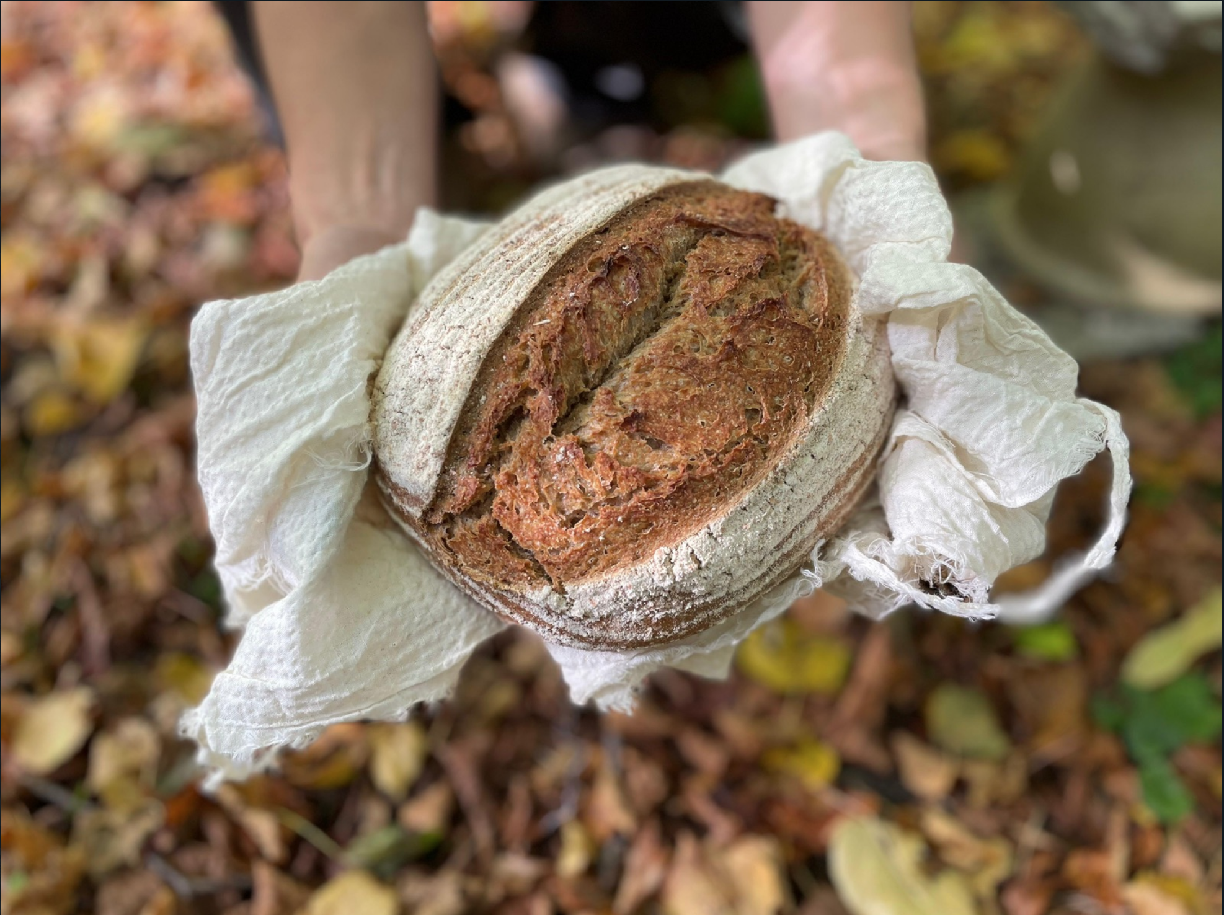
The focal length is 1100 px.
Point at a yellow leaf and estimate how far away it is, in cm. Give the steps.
Location: (793, 659)
Edge pixels: (740, 649), (848, 669)
Apparent size = sqrt((848 - 740)**2 + (669 - 649)**2) = 110 px
Actual size ~ 7.9 cm
Distance from the camera = focal length * actual size / apparent size = 1100 * 7.9 / 110 = 79.0 cm
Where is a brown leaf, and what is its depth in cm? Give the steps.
Location: (53, 729)
Edge pixels: (20, 765), (88, 690)
Apparent size = sqrt((88 - 20)**2 + (765 - 690)**2) = 101 px
Actual size ~ 6.9 cm
Distance from the camera = focal length * actual size / apparent size = 1100 * 6.9 / 101 = 75.1 cm
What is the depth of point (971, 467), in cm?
53.8
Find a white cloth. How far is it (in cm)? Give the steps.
Location: (418, 625)
Edge pixels: (219, 545), (1071, 383)
Apparent size = sqrt((1071 - 219)**2 + (545 - 383)**2) = 867 px
Actual size ~ 42.2 cm
Distance from the camera = focal length * actual size / apparent size = 1100 * 42.2 / 867 = 53.5 cm
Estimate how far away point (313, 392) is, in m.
0.527
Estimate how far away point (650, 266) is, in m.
0.540
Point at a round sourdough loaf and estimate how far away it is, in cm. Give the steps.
Location: (630, 408)
Edge pixels: (392, 510), (877, 320)
Apparent size = sqrt((877 - 392)**2 + (510 - 320)**2) = 521 px
Actual size ~ 24.9 cm
Distance from the camera = focal length * actual size / apparent size = 1100 * 24.9 / 521 = 52.6 cm
